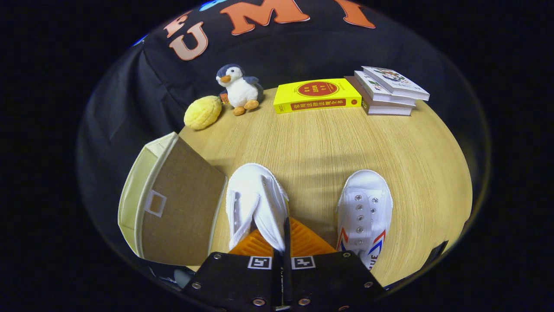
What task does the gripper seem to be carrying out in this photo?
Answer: Handling or arranging white shoes
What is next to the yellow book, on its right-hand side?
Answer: A stack of books
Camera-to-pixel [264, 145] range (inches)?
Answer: around 13.4 inches
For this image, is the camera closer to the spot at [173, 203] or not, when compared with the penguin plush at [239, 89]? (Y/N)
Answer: Y
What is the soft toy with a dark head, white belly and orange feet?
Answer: It is a plush penguin.
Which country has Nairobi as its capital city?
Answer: Nairobi is the capital of Kenya.
